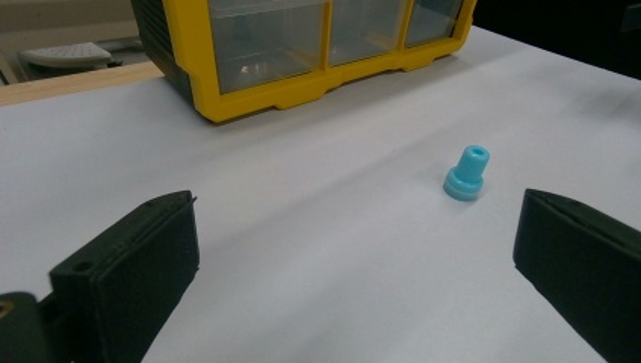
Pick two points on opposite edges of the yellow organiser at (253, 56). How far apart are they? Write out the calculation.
Real size ≈ 33.5 cm
Opposite edges: (153, 61), (431, 61)
Size in the image = 431 - 153 = 278 px
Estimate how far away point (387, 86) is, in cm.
38.3
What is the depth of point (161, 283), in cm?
7.3
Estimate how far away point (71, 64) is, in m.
1.50
